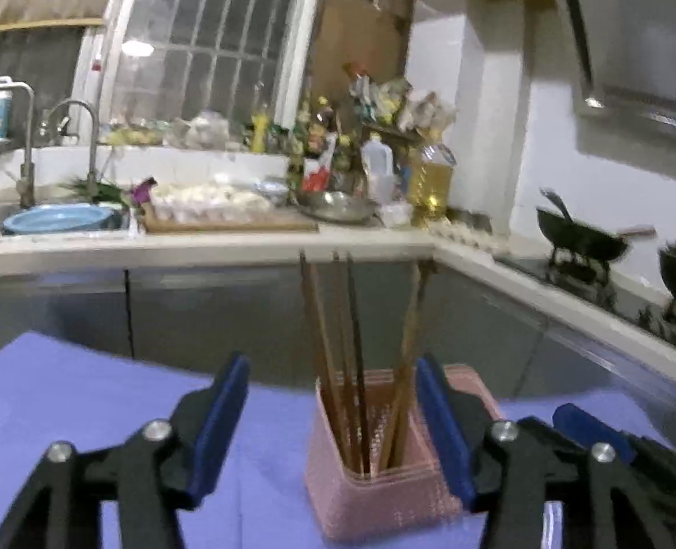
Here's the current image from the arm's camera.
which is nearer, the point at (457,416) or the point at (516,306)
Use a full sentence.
In the depth comparison of the point at (457,416) and the point at (516,306), the closer one is the point at (457,416).
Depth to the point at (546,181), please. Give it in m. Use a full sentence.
The camera is separated from the point at (546,181) by 1.126 metres.
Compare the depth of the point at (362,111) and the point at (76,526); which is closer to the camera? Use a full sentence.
Of the point at (362,111) and the point at (76,526), the shallower in depth is the point at (76,526).
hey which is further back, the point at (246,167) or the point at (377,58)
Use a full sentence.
Between the point at (246,167) and the point at (377,58), the object deeper in the scene is the point at (377,58).
